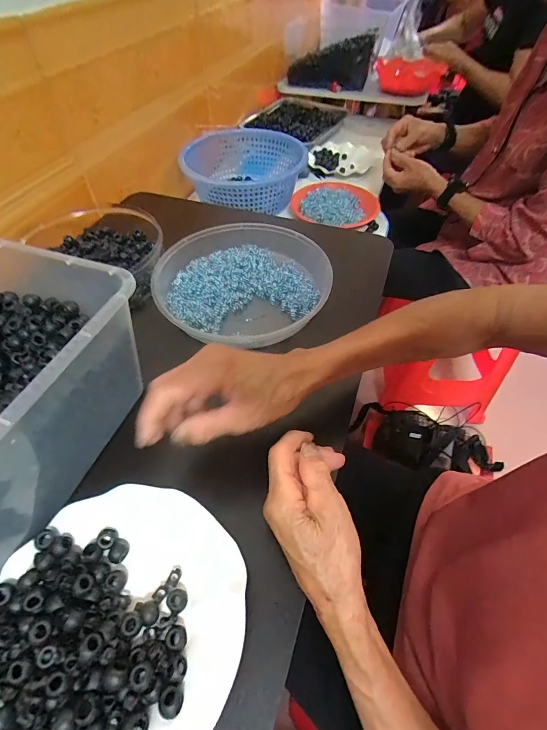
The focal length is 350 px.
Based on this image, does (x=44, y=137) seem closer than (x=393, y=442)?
Yes

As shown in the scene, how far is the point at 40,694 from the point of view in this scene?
0.220 m

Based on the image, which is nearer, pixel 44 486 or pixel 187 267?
pixel 44 486

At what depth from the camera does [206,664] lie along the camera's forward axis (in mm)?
238

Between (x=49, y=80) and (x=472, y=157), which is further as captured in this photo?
(x=472, y=157)

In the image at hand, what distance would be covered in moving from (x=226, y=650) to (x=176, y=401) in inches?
6.89

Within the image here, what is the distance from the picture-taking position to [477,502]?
37.4cm

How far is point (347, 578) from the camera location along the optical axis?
235mm

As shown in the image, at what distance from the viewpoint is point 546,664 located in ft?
0.665

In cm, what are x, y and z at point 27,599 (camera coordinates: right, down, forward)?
(-17.2, 16.4, 24.4)

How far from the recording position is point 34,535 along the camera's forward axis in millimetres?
278

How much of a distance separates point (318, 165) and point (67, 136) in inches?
24.82

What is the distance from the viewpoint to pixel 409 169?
733 millimetres

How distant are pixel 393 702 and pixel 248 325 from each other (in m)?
0.366

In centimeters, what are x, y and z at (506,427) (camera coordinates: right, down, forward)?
(80.2, 21.6, 120.1)

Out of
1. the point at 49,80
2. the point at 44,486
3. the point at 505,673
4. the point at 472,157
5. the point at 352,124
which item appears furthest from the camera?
the point at 352,124

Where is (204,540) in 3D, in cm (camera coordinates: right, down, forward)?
(-5.7, 14.3, 28.5)

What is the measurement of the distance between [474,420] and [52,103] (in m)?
1.334

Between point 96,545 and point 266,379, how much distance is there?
0.636 feet

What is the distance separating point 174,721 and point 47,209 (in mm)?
608

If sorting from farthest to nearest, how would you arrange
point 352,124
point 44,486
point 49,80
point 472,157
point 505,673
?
1. point 352,124
2. point 472,157
3. point 49,80
4. point 44,486
5. point 505,673

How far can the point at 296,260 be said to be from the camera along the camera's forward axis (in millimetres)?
530

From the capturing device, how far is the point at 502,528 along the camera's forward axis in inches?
12.06
